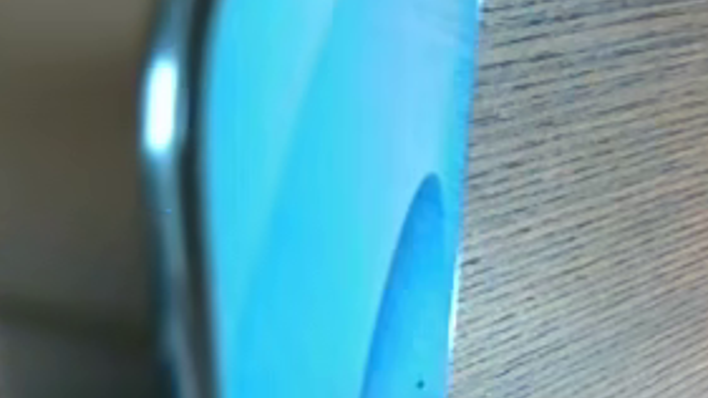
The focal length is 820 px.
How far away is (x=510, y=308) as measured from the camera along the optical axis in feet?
0.407

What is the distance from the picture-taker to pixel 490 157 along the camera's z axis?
0.108 m

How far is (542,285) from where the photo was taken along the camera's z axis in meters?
0.127

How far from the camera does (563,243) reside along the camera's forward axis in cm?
12.5

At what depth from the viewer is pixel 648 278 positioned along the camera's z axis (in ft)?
0.472

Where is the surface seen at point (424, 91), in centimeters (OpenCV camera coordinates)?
(0.7, -1.1, 8.5)

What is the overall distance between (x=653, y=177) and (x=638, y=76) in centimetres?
2.0

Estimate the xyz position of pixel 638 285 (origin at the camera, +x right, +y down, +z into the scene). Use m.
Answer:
(0.049, 0.015, 0.143)

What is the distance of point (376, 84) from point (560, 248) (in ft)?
0.192

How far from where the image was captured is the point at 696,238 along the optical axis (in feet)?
0.486

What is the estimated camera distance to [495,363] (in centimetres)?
12.8

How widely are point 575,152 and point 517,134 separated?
1.3 centimetres

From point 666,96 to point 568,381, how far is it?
5.1 centimetres

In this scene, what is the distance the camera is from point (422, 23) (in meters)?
0.081

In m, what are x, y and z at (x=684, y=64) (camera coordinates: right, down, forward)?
(0.050, -0.021, 0.125)

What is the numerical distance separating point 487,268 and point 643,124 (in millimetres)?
34

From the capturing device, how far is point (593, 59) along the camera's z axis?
0.112 metres
